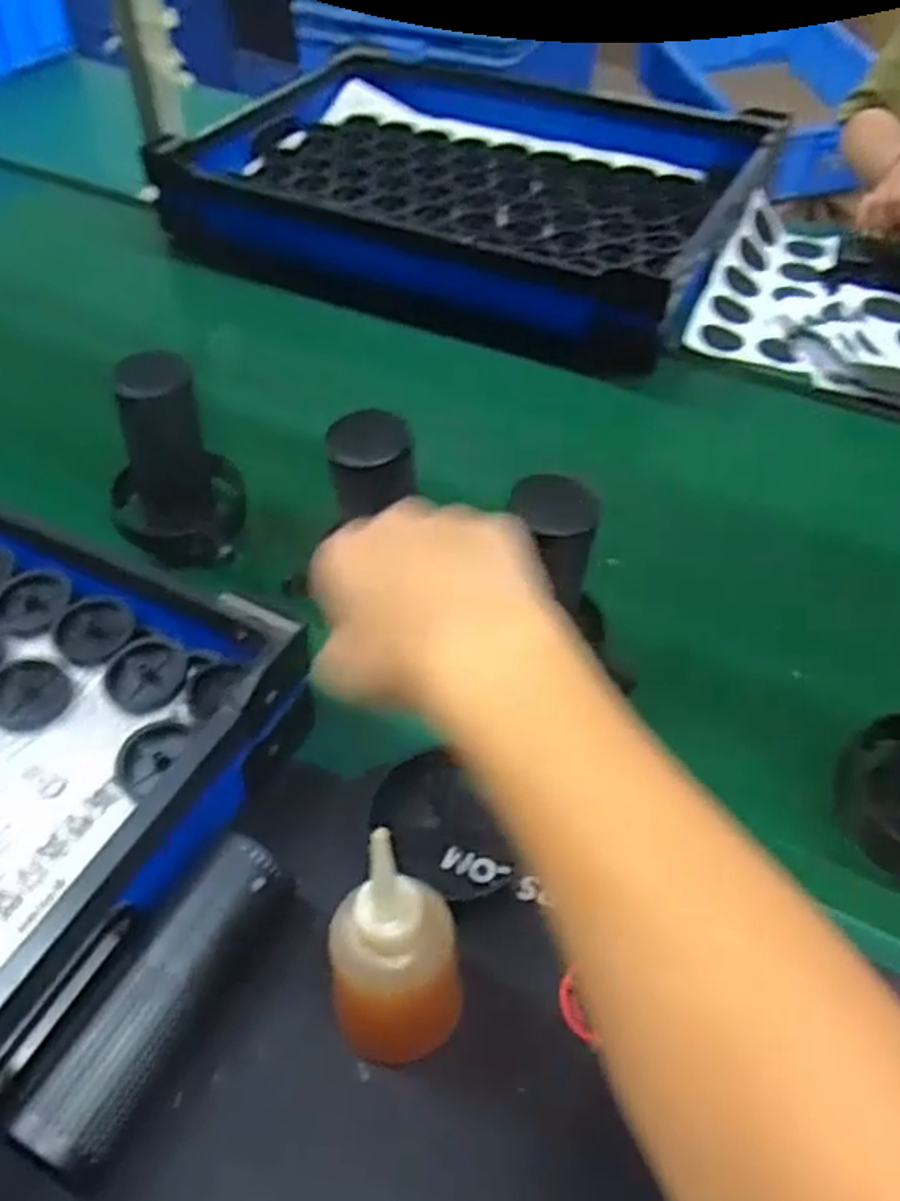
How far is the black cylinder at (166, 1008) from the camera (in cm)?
46.8
